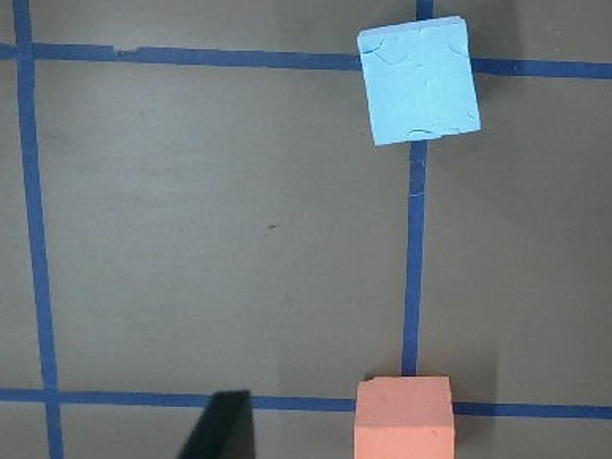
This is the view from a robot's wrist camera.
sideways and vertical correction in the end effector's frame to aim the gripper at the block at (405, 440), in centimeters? 2.0 cm to the left, 15.8 cm down.
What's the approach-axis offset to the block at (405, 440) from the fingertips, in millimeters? Around 275 mm.
